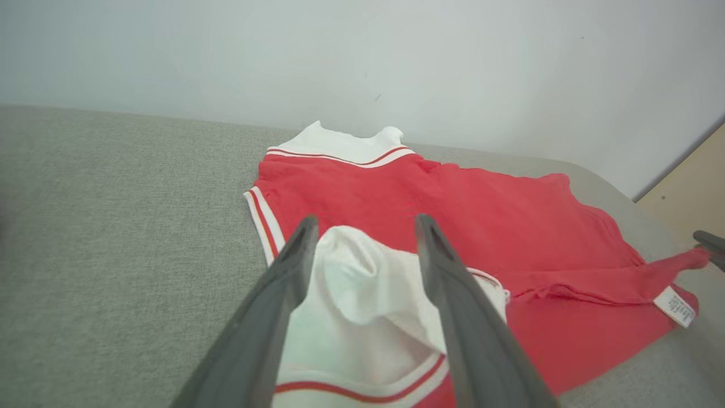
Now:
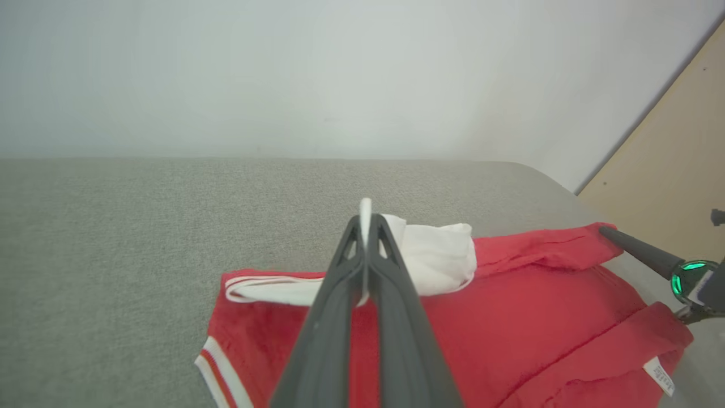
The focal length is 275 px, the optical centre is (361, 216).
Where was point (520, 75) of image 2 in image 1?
[586, 67]
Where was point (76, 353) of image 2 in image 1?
[113, 294]
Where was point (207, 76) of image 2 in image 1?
[260, 46]
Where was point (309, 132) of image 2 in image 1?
[355, 112]
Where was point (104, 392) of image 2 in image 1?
[137, 337]
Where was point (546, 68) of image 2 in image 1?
[617, 62]
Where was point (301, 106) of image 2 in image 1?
[350, 83]
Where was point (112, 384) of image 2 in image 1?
[146, 331]
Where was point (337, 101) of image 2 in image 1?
[387, 81]
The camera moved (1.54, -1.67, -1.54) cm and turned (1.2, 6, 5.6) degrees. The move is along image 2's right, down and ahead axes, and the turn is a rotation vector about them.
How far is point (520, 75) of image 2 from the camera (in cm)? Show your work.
Same point in image 1: (586, 67)
Lens distortion: too large to triangulate
Depth by eye: about 63.9 cm
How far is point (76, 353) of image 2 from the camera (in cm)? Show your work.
Same point in image 1: (113, 294)
Lens distortion: too large to triangulate
Depth by eye: about 13.6 cm
